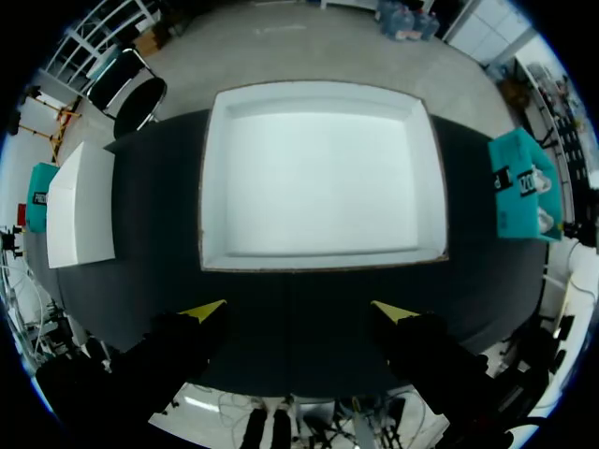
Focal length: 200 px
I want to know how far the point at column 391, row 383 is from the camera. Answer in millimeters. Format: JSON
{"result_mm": 350}
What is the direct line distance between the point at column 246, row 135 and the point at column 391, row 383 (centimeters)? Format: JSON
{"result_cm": 66.9}
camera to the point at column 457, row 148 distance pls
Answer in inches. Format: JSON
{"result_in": 13.8}
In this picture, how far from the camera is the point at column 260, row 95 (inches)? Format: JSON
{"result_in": 11.0}
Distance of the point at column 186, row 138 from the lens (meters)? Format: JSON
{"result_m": 0.351}
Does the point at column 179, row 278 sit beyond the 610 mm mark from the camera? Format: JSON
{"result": false}
